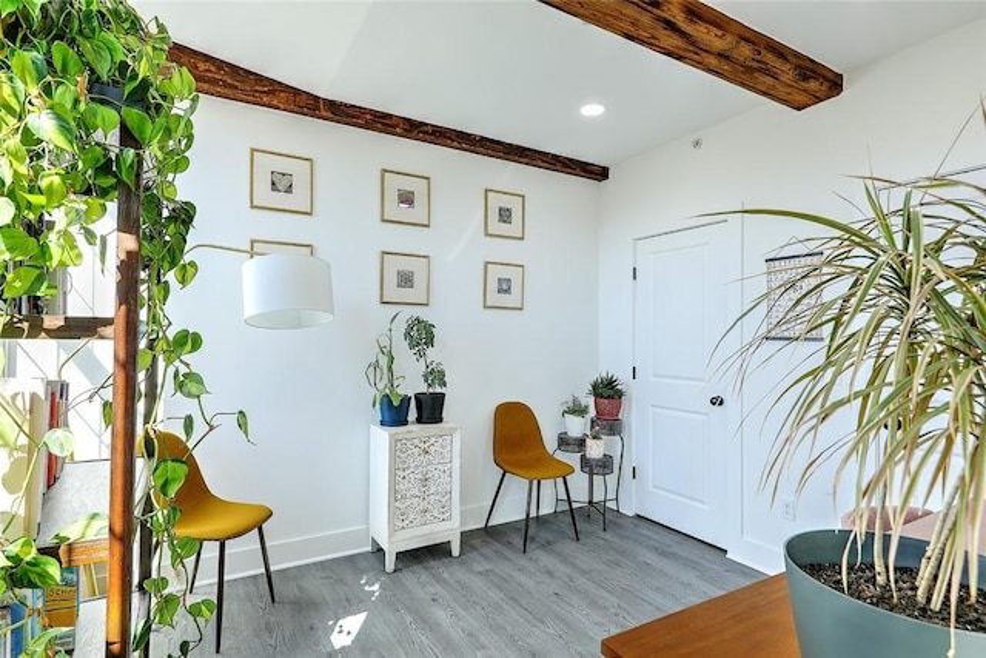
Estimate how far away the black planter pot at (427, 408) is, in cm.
313.7
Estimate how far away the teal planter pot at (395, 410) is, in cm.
304.9
